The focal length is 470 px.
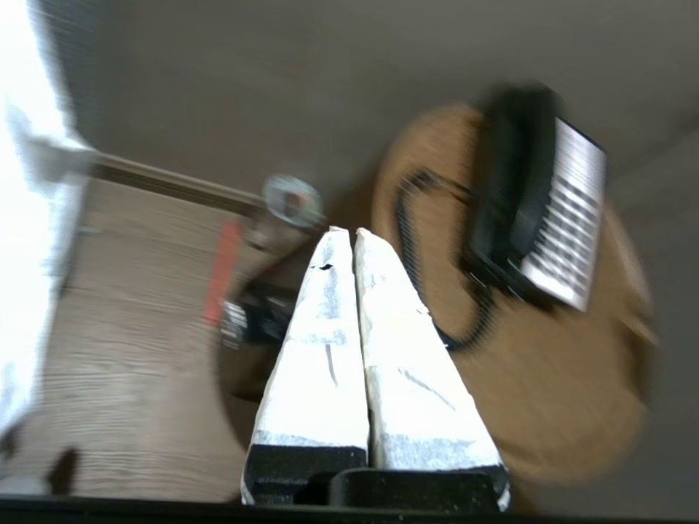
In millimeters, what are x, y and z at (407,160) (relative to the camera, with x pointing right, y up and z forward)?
(59, 103, 489)

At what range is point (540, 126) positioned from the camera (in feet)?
1.590

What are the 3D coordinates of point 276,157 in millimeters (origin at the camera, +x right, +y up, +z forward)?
(-131, 189, 854)

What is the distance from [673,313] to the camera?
3.380ft

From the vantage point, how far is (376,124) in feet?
2.491

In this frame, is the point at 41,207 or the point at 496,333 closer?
the point at 41,207

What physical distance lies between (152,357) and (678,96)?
36.26 inches

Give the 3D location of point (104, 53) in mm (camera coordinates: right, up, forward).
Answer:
(-325, 278, 606)

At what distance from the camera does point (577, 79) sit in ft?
2.134

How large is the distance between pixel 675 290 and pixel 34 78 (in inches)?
45.99

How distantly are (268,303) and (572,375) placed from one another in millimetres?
623

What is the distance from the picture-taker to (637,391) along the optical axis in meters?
0.561

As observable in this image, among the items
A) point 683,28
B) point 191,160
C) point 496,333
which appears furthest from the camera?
point 191,160

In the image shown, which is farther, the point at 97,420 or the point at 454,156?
the point at 97,420

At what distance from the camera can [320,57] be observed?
2.032 feet

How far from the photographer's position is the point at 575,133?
560 mm

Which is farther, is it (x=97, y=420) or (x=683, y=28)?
(x=97, y=420)

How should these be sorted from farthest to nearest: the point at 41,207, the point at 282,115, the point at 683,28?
the point at 282,115 > the point at 683,28 > the point at 41,207

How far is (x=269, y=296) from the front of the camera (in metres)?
0.995

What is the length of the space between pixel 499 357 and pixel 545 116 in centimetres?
24.4

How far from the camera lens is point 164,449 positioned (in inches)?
32.16

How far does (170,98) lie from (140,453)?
0.601m

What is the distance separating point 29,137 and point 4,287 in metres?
0.113
